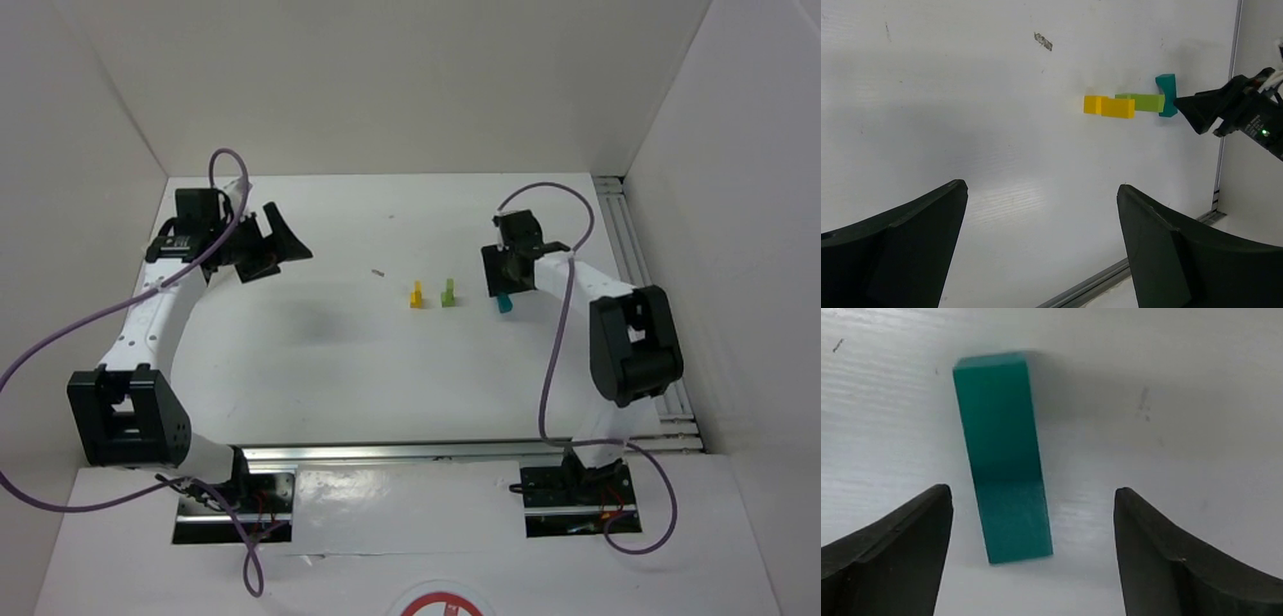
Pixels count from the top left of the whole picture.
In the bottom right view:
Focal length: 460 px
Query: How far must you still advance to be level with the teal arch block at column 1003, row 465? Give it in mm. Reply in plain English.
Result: The remaining forward travel before the fingers are even with the teal arch block at column 1003, row 465 is 12 millimetres.
